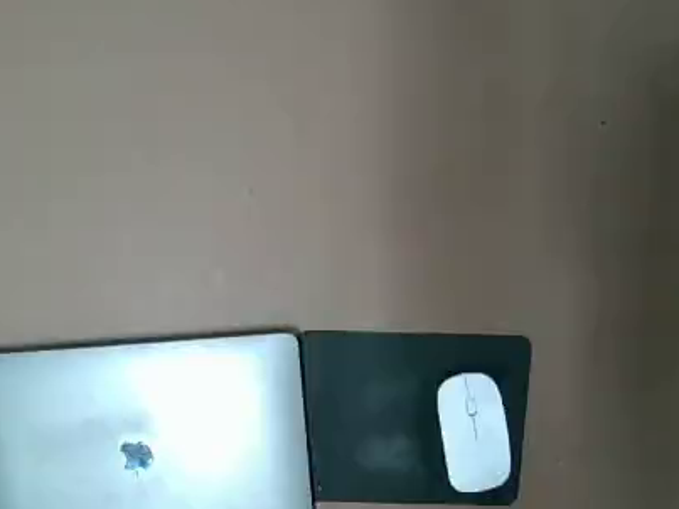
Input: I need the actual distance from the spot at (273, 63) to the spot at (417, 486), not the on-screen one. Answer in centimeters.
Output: 39.6 cm
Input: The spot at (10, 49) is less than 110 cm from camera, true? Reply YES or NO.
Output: YES
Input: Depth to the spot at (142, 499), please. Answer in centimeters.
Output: 57.6 cm
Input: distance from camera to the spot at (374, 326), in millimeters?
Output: 580 mm
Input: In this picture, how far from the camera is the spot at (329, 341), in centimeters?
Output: 57.9 cm
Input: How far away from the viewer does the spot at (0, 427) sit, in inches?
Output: 22.3 in
